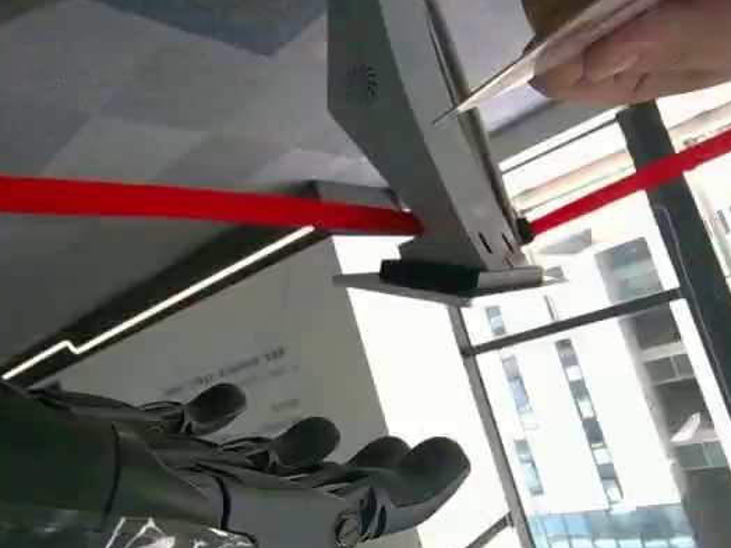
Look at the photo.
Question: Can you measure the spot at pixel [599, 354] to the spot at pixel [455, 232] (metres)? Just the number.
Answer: 2.460

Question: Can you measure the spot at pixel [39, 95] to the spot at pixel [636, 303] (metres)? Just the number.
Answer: 2.812

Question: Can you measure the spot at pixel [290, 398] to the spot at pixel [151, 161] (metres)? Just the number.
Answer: 1.380

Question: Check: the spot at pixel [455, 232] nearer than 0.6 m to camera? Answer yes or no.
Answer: No.

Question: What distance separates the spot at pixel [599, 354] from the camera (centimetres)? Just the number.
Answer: 331.9

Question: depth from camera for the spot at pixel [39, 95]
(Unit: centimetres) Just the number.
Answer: 179.3

